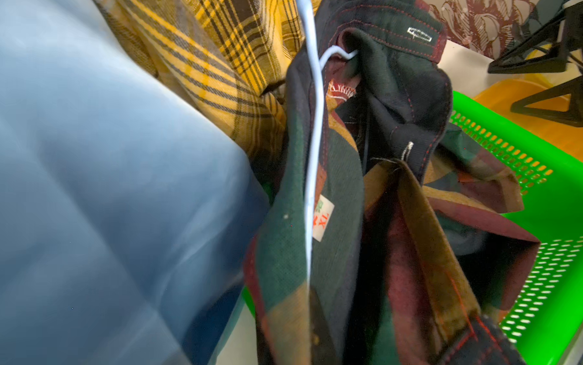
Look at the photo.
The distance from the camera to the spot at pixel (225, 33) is 0.191 m.
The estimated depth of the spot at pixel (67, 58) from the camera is 0.066 m.
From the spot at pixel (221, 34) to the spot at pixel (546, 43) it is 0.374 m.
